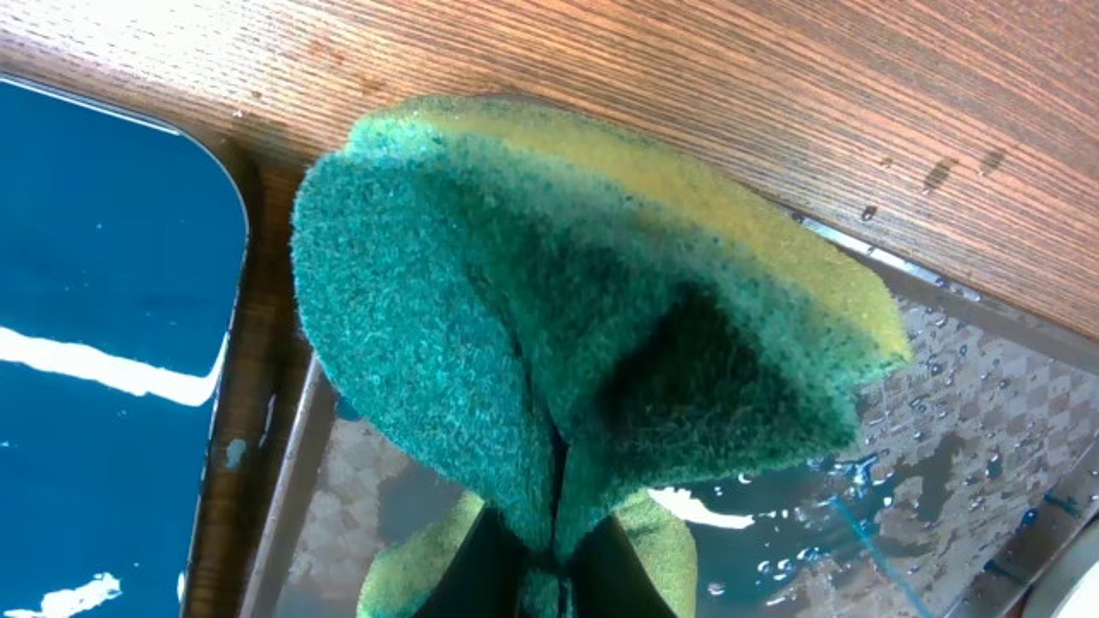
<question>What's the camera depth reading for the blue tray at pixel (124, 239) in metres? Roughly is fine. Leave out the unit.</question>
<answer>0.18</answer>
